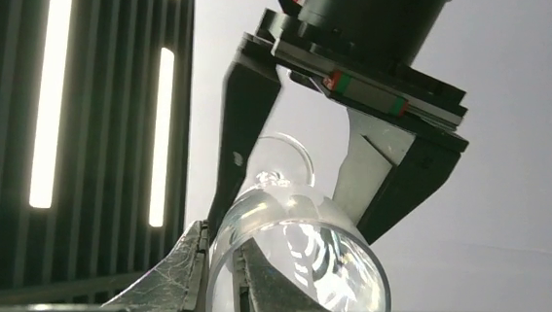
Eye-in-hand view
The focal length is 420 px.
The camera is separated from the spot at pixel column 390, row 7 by 0.175 m.
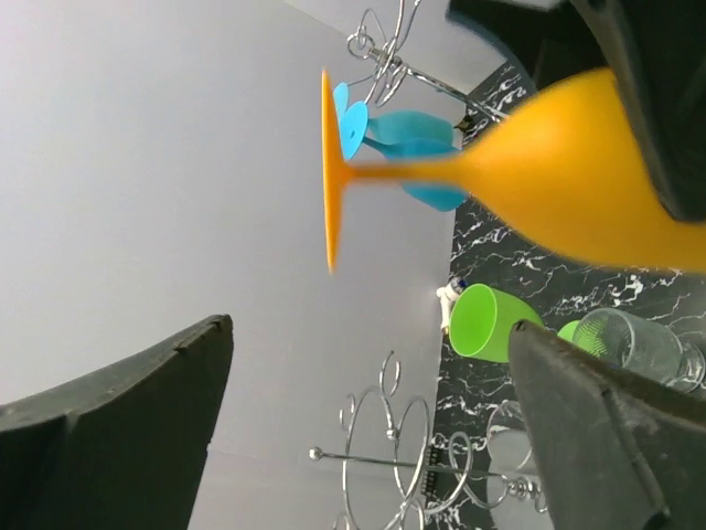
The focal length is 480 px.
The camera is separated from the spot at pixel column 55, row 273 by 0.641 m.
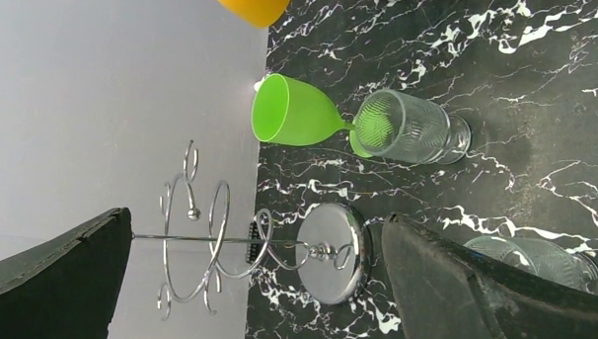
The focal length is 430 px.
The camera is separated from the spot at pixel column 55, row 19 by 0.648 m.
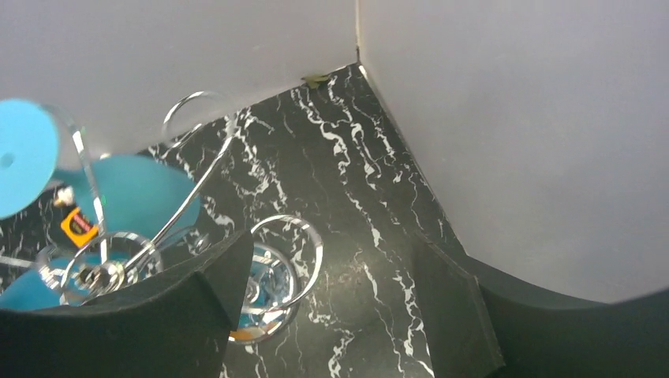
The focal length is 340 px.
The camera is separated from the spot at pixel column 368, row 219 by 0.531 m.
